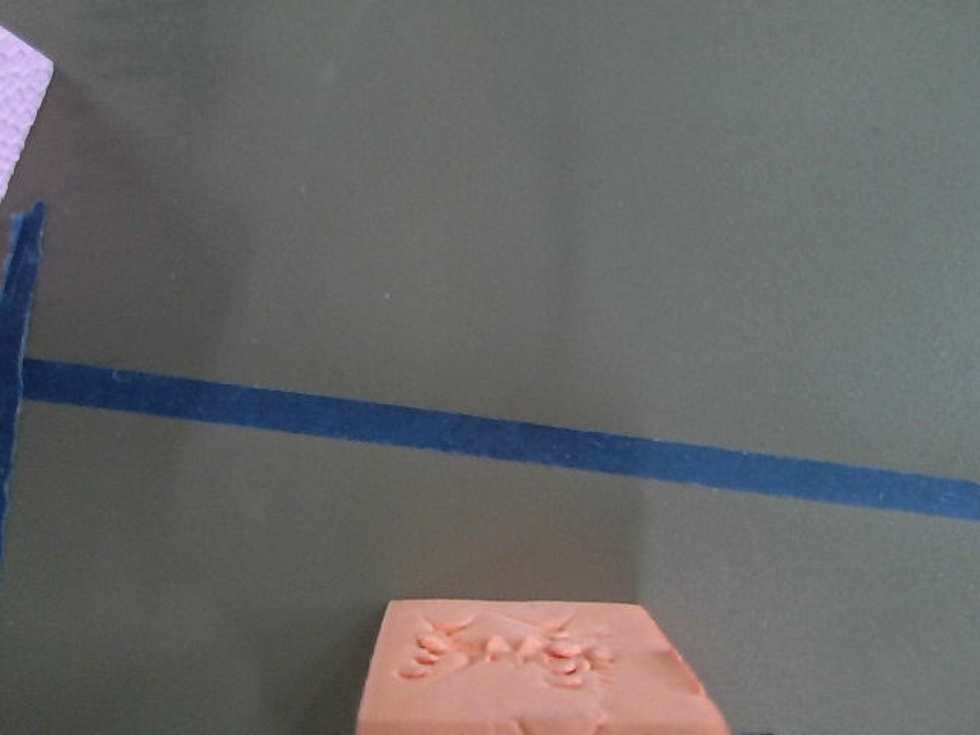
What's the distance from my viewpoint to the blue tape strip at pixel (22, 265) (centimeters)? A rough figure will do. Somewhere near 17 centimetres.
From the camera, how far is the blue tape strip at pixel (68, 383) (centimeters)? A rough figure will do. 17 centimetres.
